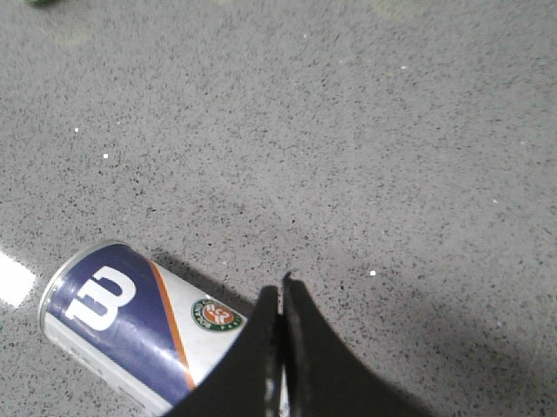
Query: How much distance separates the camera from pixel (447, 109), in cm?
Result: 34.1 centimetres.
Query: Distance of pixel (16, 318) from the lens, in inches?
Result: 13.0 inches.
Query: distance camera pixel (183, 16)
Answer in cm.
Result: 43.4 centimetres.
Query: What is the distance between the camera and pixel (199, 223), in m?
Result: 0.335 metres.
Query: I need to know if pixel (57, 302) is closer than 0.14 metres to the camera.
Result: No.
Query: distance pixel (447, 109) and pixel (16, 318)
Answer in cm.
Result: 37.0 centimetres.
